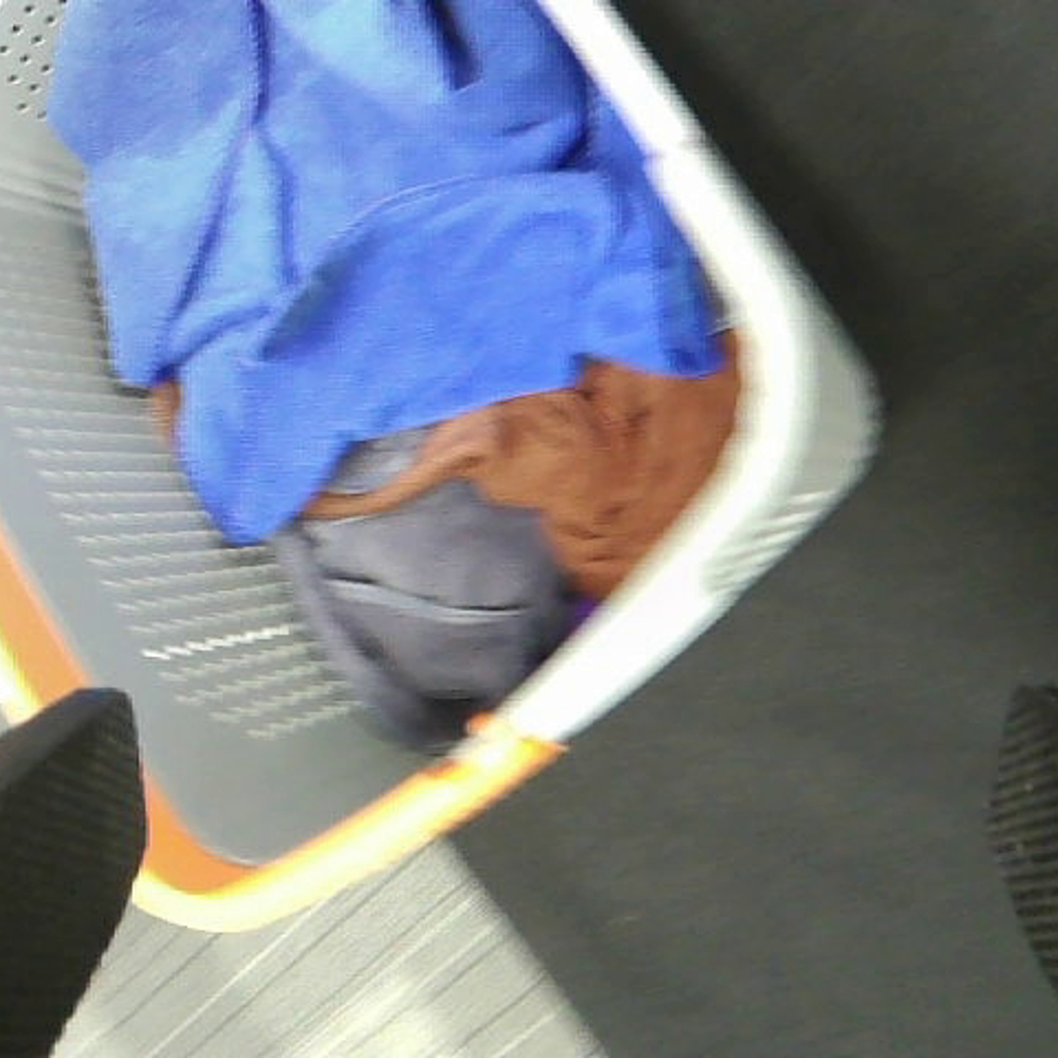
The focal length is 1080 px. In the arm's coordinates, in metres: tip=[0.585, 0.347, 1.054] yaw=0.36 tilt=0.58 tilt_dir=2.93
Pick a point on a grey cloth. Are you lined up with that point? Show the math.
Grey cloth: at (433, 609)
Spot straight below the gripper: (975, 529)
Gap right in the picture: about -0.184 m
Gap up in the picture: about -0.037 m
Picture right, in the arm's axes = (cos(yaw), sin(yaw)) = (cos(0.36), sin(0.36)) = (0.936, 0.352)
Picture up, in the arm's axes = (-sin(yaw), cos(yaw)) = (-0.352, 0.936)
Move = gap right * picture right + gap up * picture up = -0.184 * (0.936, 0.352) + (-0.037) * (-0.352, 0.936) = (-0.159, -0.099) m
New position = tip + move = (0.585, 0.347) + (-0.159, -0.099) = (0.426, 0.248) m
Distance to move = sqrt((-0.159)^2 + (-0.099)^2) = 0.187 m
Lined up (within 0.02 m)? 0.187 >= 0.02, so no
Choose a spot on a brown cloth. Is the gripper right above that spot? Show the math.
Brown cloth: at (620, 477)
Spot straight below the gripper: (975, 529)
Gap right in the picture: about -0.115 m
Gap up in the picture: about 0.016 m
Picture right, in the arm's axes = (cos(yaw), sin(yaw)) = (cos(0.36), sin(0.36)) = (0.936, 0.352)
Picture up, in the arm's axes = (-sin(yaw), cos(yaw)) = (-0.352, 0.936)
Move = gap right * picture right + gap up * picture up = -0.115 * (0.936, 0.352) + 0.016 * (-0.352, 0.936) = (-0.113, -0.026) m
New position = tip + move = (0.585, 0.347) + (-0.113, -0.026) = (0.472, 0.321) m
Distance to move = sqrt((-0.113)^2 + (-0.026)^2) = 0.116 m
Lined up (within 0.02 m)? 0.116 >= 0.02, so no
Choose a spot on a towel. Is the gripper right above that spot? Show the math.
Towel: at (378, 243)
Spot straight below the gripper: (975, 529)
Gap right in the picture: about -0.202 m
Gap up in the picture: about 0.101 m
Picture right, in the arm's axes = (cos(yaw), sin(yaw)) = (cos(0.36), sin(0.36)) = (0.936, 0.352)
Picture up, in the arm's axes = (-sin(yaw), cos(yaw)) = (-0.352, 0.936)
Move = gap right * picture right + gap up * picture up = -0.202 * (0.936, 0.352) + 0.101 * (-0.352, 0.936) = (-0.225, 0.023) m
New position = tip + move = (0.585, 0.347) + (-0.225, 0.023) = (0.360, 0.370) m
Distance to move = sqrt((-0.225)^2 + 0.023^2) = 0.226 m
Lined up (within 0.02 m)? 0.226 >= 0.02, so no
